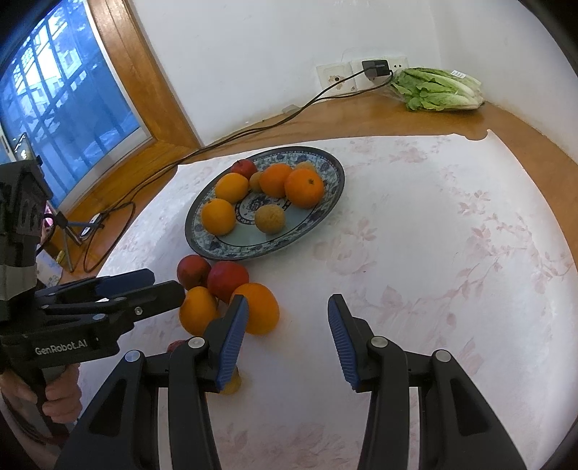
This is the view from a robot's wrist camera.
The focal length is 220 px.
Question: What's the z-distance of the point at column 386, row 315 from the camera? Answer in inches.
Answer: Roughly 4.9 in.

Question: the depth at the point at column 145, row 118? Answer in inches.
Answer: Roughly 15.2 in.

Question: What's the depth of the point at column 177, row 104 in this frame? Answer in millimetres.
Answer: Roughly 396 mm.

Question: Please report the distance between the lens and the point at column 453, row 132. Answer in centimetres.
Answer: Roughly 24.0 cm.

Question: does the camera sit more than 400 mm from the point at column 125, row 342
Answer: No.

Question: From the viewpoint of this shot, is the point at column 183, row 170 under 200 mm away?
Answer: No.

